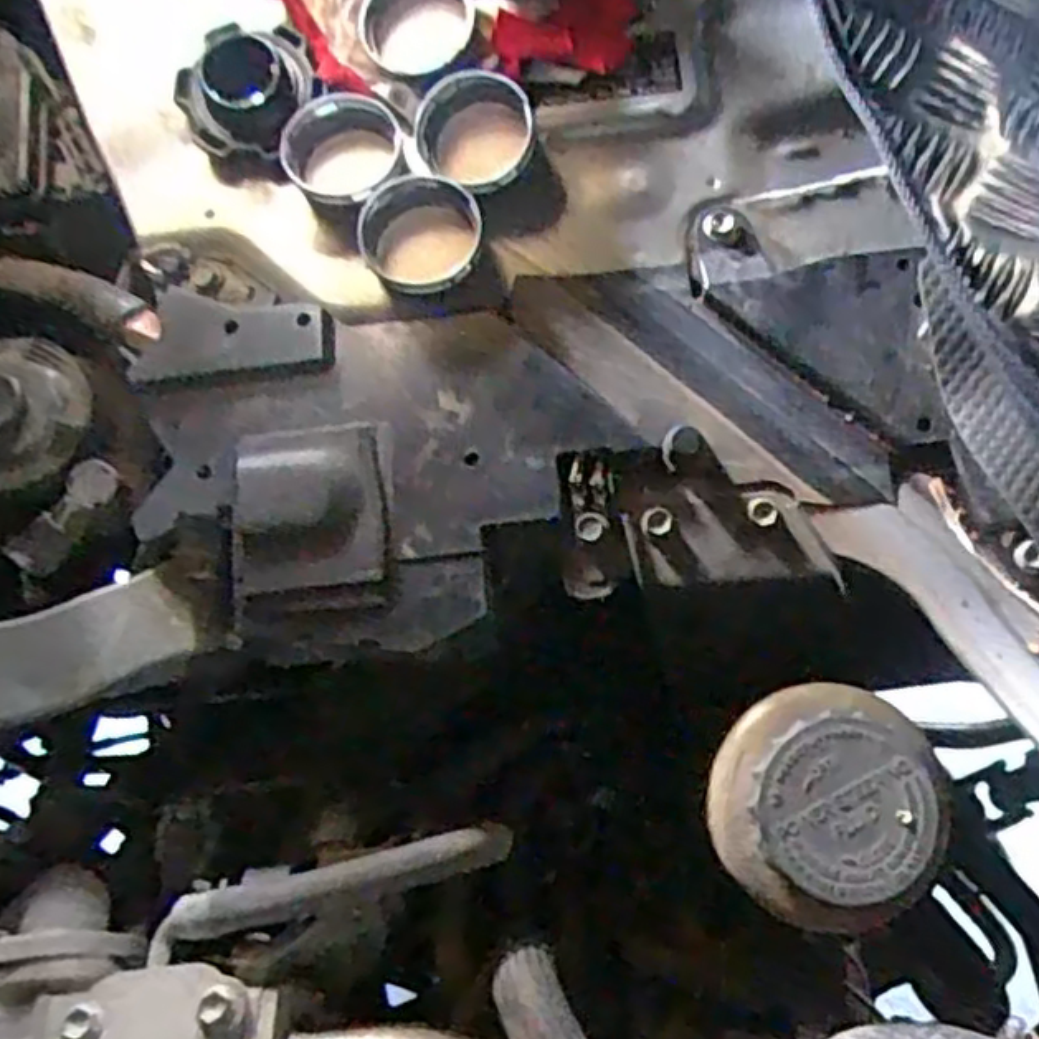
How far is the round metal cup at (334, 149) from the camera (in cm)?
43.5
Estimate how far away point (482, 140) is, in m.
0.42
